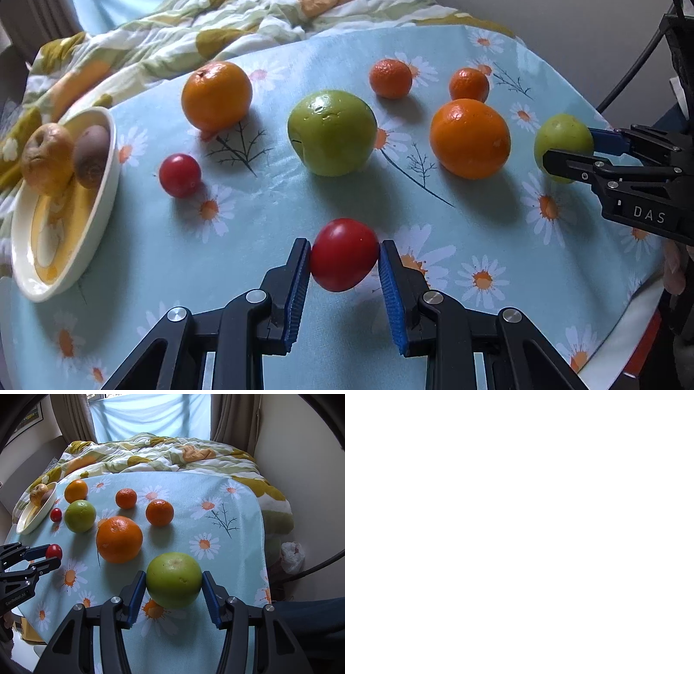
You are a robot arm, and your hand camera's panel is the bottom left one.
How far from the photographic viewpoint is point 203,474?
0.851ft

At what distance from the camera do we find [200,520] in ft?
0.629

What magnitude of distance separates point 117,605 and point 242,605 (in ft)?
0.261

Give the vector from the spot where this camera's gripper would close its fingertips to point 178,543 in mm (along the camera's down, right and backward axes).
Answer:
(-34, 6, -44)

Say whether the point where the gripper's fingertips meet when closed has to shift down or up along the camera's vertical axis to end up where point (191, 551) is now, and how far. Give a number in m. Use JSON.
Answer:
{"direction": "up", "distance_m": 0.024}

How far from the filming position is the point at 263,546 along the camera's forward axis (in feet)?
0.390

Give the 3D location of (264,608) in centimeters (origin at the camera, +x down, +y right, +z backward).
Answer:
(4.4, 6.0, -6.3)

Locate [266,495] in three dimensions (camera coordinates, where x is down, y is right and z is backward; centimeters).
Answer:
(-15.1, 30.6, -33.3)

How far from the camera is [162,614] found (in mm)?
128

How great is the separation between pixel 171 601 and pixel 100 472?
803mm

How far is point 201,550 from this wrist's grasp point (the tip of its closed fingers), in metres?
0.057

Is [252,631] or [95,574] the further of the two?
[95,574]

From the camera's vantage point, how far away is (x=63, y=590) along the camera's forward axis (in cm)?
13.7

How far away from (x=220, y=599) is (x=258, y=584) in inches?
2.17

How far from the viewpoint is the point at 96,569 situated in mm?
156

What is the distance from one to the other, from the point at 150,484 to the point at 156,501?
100 mm

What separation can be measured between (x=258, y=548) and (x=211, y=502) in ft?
0.389

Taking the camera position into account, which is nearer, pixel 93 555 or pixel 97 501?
pixel 93 555

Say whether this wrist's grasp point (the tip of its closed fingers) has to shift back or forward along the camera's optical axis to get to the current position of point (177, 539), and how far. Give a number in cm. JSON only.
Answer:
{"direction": "forward", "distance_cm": 4.8}

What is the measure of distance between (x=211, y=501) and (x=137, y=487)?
0.146m

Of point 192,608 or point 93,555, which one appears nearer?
point 192,608

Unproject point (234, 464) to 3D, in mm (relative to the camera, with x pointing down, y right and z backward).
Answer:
(-447, 360, -612)

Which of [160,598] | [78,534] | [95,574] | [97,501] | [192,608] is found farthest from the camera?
[97,501]

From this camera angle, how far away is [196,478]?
0.250 m

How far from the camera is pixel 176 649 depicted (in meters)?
0.106

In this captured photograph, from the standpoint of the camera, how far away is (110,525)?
135 millimetres

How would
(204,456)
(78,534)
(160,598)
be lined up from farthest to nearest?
(204,456)
(78,534)
(160,598)
